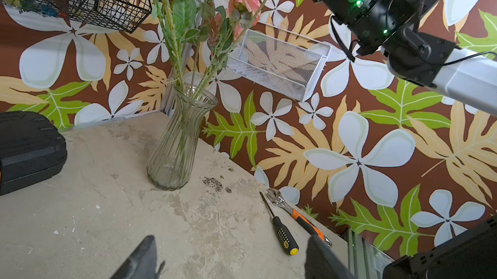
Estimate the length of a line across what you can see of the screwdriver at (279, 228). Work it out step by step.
Real span: about 18.7 cm
Endpoints: (260, 191), (294, 255)
Span in the image = sqrt((294 - 260)^2 + (255 - 191)^2) = 72 px
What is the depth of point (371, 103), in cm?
61.5
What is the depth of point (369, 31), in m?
0.348
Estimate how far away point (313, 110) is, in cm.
68.4
